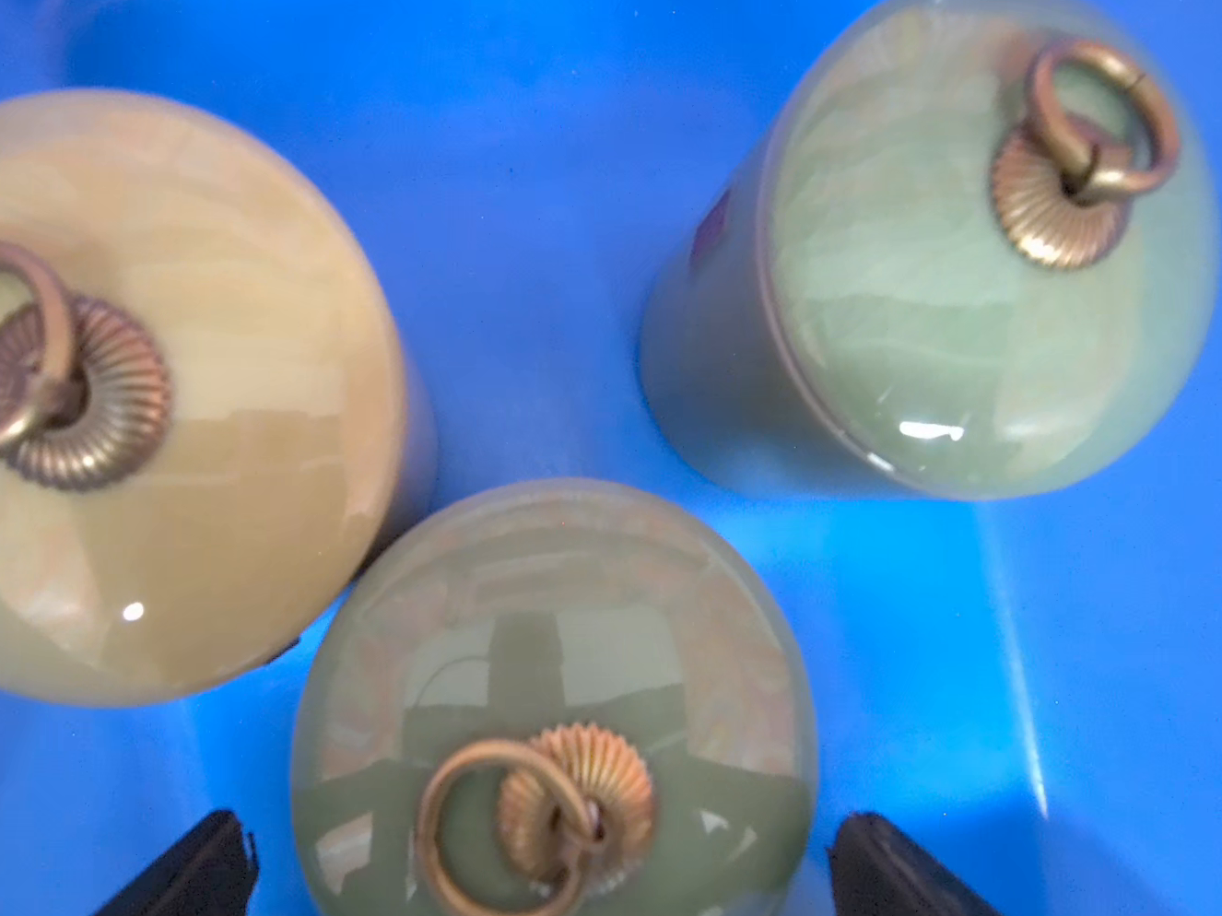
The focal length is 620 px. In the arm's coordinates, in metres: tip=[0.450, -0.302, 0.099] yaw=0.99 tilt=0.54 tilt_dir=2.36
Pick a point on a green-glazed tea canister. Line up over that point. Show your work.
Green-glazed tea canister: at (550, 768)
Spot straight below the gripper: (539, 848)
Offset right in the image ≈ 0.000 m
Offset up in the image ≈ 0.016 m
Image right, in the arm's axes = (cos(yaw), sin(yaw)) = (cos(0.99), sin(0.99)) = (0.549, 0.836)
Image up, in the arm's axes = (-sin(yaw), cos(yaw)) = (-0.836, 0.549)
Move = offset right * image right + offset up * image up = 0.000 * (0.549, 0.836) + 0.016 * (-0.836, 0.549) = (-0.013, 0.009) m
New position = tip + move = (0.450, -0.302) + (-0.013, 0.009) = (0.437, -0.293) m
Distance to move = sqrt((-0.013)^2 + 0.009^2) = 0.016 m
Lined up before moving (within 0.02 m)? 0.016 < 0.02, so yes
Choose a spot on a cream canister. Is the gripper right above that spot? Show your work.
Cream canister: at (89, 394)
Spot straight below the gripper: (539, 848)
Offset right in the image ≈ -0.057 m
Offset up in the image ≈ 0.061 m
Image right, in the arm's axes = (cos(yaw), sin(yaw)) = (cos(0.99), sin(0.99)) = (0.549, 0.836)
Image up, in the arm's axes = (-sin(yaw), cos(yaw)) = (-0.836, 0.549)
Move = offset right * image right + offset up * image up = -0.057 * (0.549, 0.836) + 0.061 * (-0.836, 0.549) = (-0.082, -0.014) m
New position = tip + move = (0.450, -0.302) + (-0.082, -0.014) = (0.368, -0.316) m
Distance to move = sqrt((-0.082)^2 + (-0.014)^2) = 0.083 m
Lined up (within 0.02 m)? 0.083 >= 0.02, so no
